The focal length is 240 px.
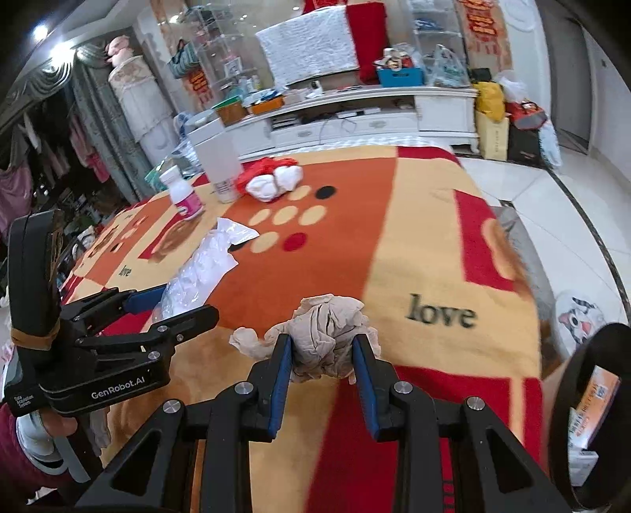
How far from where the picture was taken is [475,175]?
3.645 feet

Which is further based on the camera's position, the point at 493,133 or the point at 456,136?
the point at 456,136

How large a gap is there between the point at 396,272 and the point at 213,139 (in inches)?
13.41

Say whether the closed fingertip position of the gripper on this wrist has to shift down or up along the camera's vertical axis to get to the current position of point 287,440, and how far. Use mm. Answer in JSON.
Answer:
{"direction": "down", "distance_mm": 73}

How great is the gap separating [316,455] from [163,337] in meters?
0.121

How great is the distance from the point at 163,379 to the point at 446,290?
20.7 cm

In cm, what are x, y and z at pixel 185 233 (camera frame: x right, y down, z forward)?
(-23.3, -8.2, 38.0)

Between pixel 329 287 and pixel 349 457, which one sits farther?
pixel 329 287

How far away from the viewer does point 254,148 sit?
1.745 m

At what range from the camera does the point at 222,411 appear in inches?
2.60

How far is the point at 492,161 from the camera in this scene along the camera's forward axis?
1177mm

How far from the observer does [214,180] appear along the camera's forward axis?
371 millimetres

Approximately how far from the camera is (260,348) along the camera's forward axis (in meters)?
0.122

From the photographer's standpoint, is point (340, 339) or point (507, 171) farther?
point (507, 171)

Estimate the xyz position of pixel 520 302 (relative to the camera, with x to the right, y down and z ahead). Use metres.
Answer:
(0.173, 0.019, 0.153)

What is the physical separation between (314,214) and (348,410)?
0.743 ft

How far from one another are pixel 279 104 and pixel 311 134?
0.335m

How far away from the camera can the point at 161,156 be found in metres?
1.883

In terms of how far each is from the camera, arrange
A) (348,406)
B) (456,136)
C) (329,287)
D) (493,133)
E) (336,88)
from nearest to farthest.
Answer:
(348,406) < (329,287) < (493,133) < (456,136) < (336,88)

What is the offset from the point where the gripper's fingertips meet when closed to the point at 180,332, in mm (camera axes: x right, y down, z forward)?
(-86, -4, 3)

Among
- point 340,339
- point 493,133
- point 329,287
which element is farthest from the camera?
point 493,133

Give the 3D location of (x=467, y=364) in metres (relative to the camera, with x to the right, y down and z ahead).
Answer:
(0.104, 0.058, 0.138)

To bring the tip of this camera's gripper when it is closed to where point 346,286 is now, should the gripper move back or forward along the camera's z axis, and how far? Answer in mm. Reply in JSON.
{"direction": "forward", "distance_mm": 80}

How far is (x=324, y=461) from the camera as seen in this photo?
124mm

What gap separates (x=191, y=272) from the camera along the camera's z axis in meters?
0.163

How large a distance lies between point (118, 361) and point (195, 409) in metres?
0.060

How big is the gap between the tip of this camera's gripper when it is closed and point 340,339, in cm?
1.7
